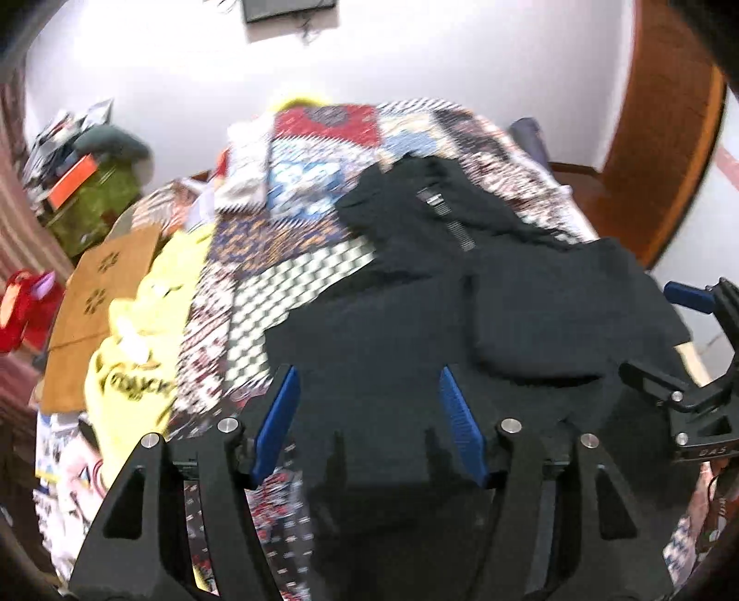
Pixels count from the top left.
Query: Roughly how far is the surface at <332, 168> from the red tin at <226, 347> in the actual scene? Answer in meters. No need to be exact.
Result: No red tin in view, so I can't say.
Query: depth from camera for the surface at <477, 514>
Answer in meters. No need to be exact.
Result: 0.16 m.
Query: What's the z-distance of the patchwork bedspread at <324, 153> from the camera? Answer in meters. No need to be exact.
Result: 0.49 m.
